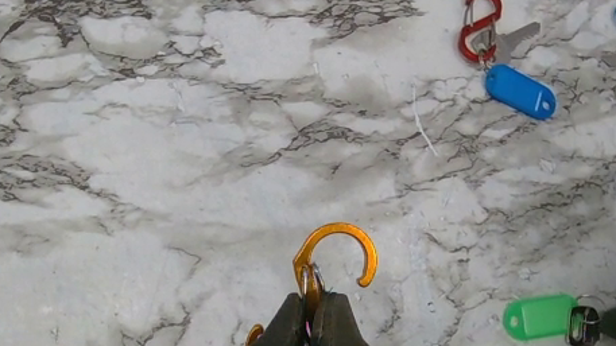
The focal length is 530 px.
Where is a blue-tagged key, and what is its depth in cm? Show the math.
Pixel: (516, 90)
Edge pixels: (486, 74), (554, 110)
Apparent size = √((554 − 486)² + (110 − 74)²) = 77 px
Real size ≈ 4.8 cm
Distance from the camera = focal length × real size ÷ apparent size = 530 × 4.8 ÷ 77 = 33.0 cm
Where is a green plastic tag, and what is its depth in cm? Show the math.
Pixel: (531, 319)
Edge pixels: (538, 298), (543, 337)
Apparent size = √((543 − 538)² + (337 − 298)²) = 39 px
Real size ≈ 2.1 cm
Distance from the camera = focal length × real size ÷ apparent size = 530 × 2.1 ÷ 39 = 28.5 cm
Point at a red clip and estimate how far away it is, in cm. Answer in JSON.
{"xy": [487, 23], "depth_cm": 31.4}
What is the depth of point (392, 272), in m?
0.275
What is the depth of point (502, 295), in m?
0.289
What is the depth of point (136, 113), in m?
0.255
